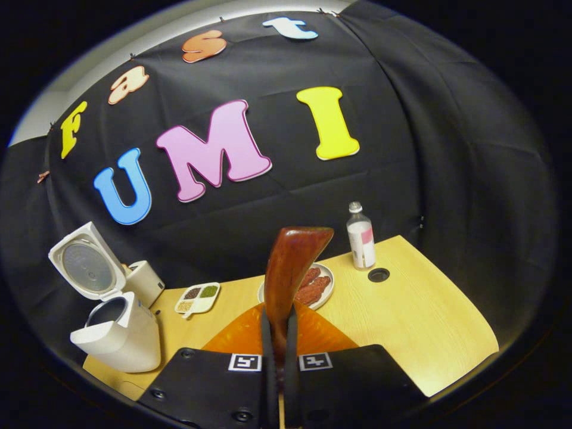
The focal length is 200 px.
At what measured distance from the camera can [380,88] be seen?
508mm

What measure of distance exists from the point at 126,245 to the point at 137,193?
0.967 feet

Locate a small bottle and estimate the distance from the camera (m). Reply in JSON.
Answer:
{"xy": [360, 236], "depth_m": 0.416}

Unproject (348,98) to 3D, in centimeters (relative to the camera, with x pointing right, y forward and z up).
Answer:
(22.4, 52.2, 46.1)

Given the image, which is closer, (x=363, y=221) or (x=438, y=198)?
(x=363, y=221)

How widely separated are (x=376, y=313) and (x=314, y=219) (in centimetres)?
40.6

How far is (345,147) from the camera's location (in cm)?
57.5

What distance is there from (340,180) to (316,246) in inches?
21.74

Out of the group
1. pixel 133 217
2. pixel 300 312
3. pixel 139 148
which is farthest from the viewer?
pixel 133 217

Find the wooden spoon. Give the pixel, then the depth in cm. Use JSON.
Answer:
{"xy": [288, 268], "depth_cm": 10.2}

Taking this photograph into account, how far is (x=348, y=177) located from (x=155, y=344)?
805 mm

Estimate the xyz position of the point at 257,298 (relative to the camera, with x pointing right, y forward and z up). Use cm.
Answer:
(-7.7, 47.5, -26.1)

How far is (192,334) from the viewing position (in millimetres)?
369

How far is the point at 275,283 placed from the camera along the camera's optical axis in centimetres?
10.4

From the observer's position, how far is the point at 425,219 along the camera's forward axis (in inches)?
25.08

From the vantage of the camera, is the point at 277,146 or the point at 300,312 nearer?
the point at 300,312

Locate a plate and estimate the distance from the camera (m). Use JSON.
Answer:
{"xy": [325, 292], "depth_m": 0.423}

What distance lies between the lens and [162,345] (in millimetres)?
320

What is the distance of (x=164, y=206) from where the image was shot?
2.006ft

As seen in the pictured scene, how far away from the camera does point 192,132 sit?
1.763ft
